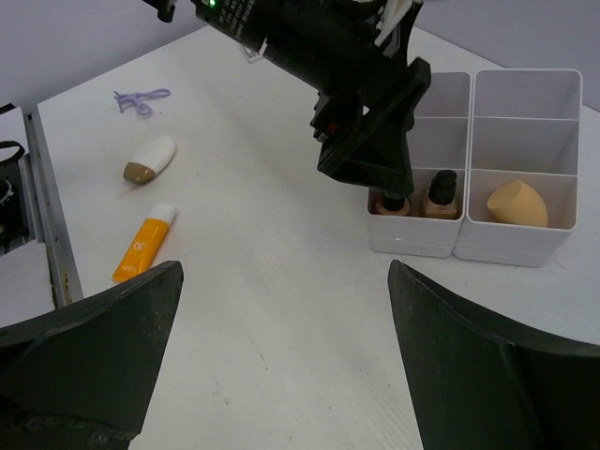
So, is the orange tube at column 146, row 243 currently right of my fingers?
No.
Would the white cap at column 165, row 213 be close enough for the gripper fingertips to reach if they can move at most 30 in in a straight line?
Yes.
Is 4 in forward too far, in the sense that the gripper's fingertips would go past the orange tube at column 146, row 243?
No.
